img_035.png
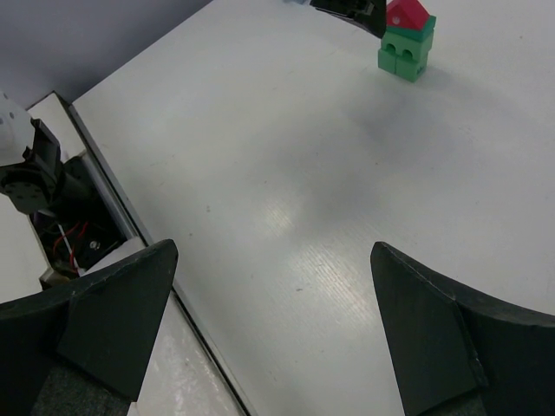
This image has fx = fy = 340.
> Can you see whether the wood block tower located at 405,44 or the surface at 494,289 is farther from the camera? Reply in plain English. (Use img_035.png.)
Ranking the wood block tower located at 405,44 and the surface at 494,289 by depth, the farther comes out as the wood block tower located at 405,44.
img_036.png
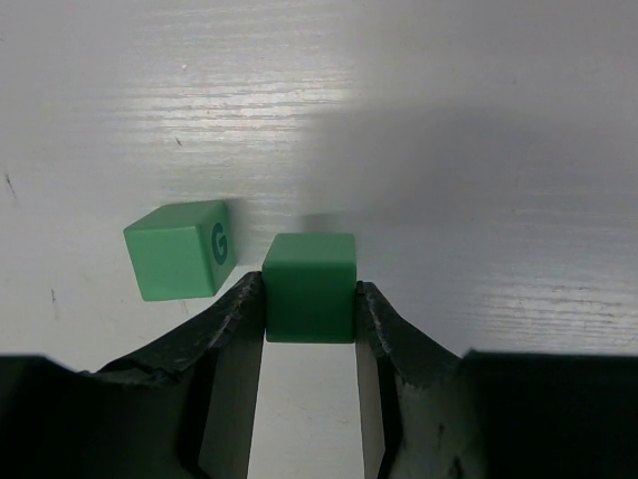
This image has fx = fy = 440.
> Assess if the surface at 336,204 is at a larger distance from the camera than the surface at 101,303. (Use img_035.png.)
yep
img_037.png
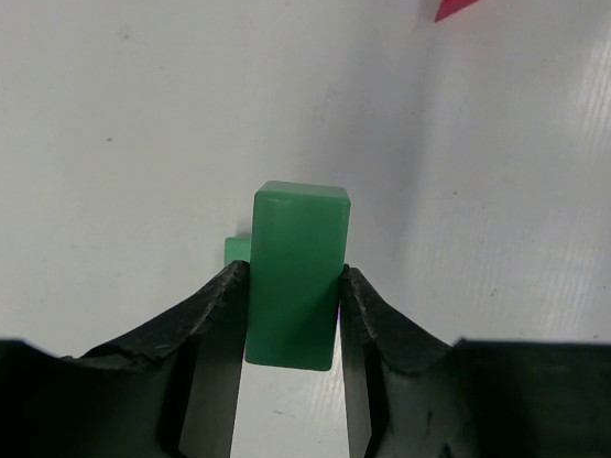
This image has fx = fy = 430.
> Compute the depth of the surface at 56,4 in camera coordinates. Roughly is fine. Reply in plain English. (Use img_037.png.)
The camera sees the surface at 56,4 at a depth of 34 centimeters.
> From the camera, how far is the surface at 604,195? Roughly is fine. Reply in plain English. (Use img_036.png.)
Relative to the camera, the surface at 604,195 sits at a depth of 16 centimeters.
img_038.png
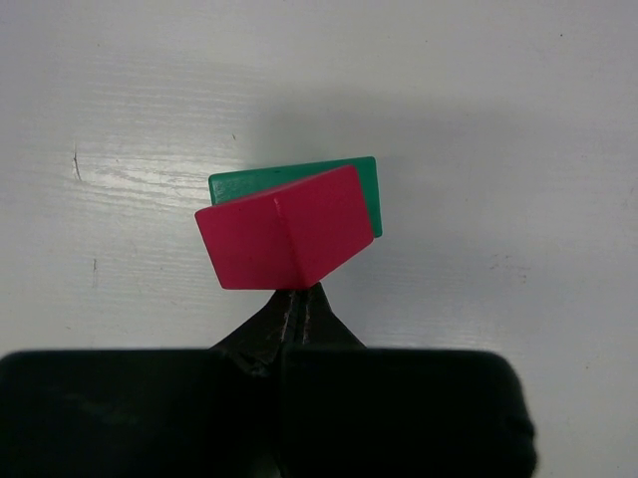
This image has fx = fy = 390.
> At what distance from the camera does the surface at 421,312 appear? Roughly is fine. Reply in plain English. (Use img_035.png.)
The z-distance from the camera to the surface at 421,312 is 9 centimeters.
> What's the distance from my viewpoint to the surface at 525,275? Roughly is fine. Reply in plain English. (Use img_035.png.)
Relative to the camera, the surface at 525,275 sits at a depth of 33 centimeters.
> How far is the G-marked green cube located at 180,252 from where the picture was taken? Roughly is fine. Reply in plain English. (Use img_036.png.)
By my estimate, the G-marked green cube located at 180,252 is 16 centimeters from the camera.
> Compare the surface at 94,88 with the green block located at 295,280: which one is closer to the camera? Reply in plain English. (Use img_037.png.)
Of the surface at 94,88 and the green block located at 295,280, the camera is closer to the green block located at 295,280.
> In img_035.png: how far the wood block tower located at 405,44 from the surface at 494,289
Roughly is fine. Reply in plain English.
A straight line from the wood block tower located at 405,44 to the surface at 494,289 would be 31 centimeters long.
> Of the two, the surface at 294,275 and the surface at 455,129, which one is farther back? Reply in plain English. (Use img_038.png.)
Of the surface at 294,275 and the surface at 455,129, the one farther from the camera is the surface at 455,129.
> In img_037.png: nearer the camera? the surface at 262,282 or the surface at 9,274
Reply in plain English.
Measured from the camera, the closer of the surface at 262,282 and the surface at 9,274 is the surface at 262,282.
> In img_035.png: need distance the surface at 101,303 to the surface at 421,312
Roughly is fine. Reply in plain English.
A straight line from the surface at 101,303 to the surface at 421,312 would be 9 centimeters long.
